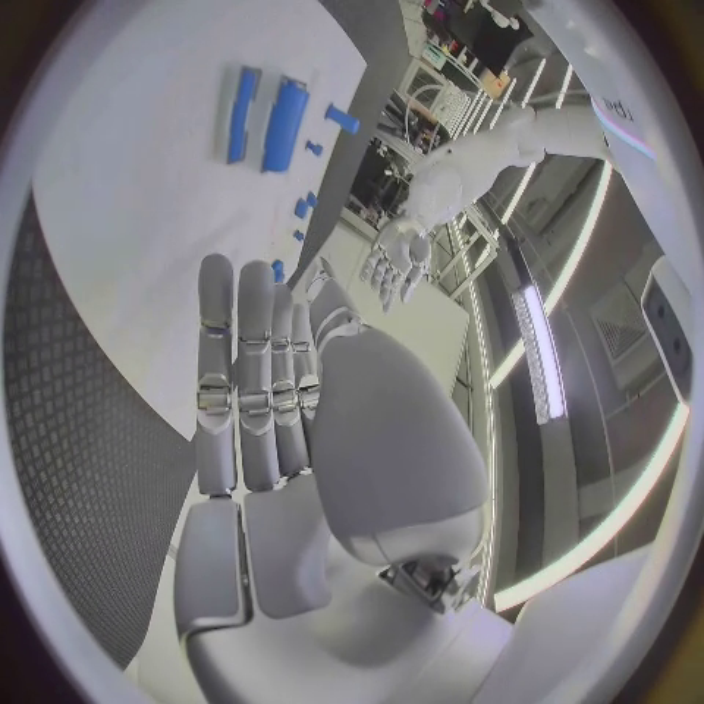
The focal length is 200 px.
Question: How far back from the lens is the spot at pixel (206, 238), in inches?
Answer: 5.0 inches

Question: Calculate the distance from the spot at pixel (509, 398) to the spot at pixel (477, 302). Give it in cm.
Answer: 96.5 centimetres

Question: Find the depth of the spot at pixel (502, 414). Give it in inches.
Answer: 56.2 inches

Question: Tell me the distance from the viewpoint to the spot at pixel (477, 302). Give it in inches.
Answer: 79.0 inches

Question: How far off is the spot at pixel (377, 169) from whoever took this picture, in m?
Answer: 1.457 metres

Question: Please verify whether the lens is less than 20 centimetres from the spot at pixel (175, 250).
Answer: yes

